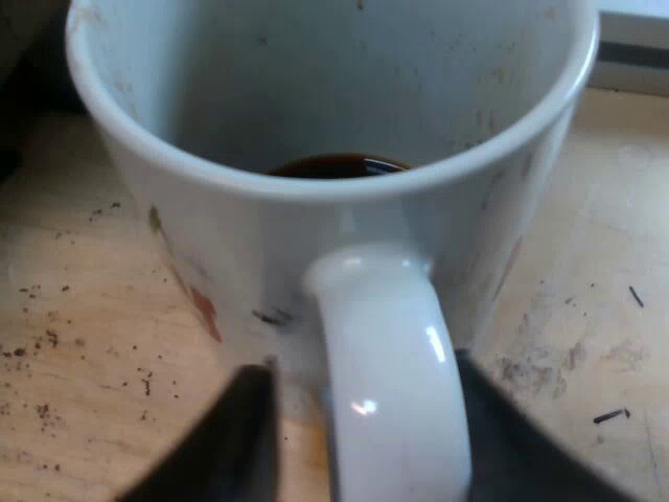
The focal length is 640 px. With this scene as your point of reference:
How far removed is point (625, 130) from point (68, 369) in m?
0.189

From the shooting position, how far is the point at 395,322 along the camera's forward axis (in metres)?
0.088

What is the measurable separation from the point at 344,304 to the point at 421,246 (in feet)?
0.053

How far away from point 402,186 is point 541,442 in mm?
37

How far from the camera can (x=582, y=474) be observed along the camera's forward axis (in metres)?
0.070

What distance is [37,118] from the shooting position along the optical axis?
22.1 centimetres

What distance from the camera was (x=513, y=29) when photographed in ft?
0.403

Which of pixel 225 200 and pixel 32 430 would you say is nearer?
pixel 225 200

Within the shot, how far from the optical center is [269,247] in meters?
0.095

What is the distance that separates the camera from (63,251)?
0.192 metres

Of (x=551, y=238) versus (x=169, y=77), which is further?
(x=551, y=238)

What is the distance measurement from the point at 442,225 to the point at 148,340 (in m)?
0.109

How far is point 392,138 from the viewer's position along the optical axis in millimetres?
169

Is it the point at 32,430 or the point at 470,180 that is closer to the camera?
the point at 470,180

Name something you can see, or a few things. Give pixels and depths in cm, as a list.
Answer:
- mug handle (392, 356): 8.5 cm

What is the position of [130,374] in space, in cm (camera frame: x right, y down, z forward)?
(-5.7, 3.0, 17.1)

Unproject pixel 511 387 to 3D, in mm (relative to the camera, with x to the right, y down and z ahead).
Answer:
(44, 33, 169)

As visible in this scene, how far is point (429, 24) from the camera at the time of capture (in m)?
0.138
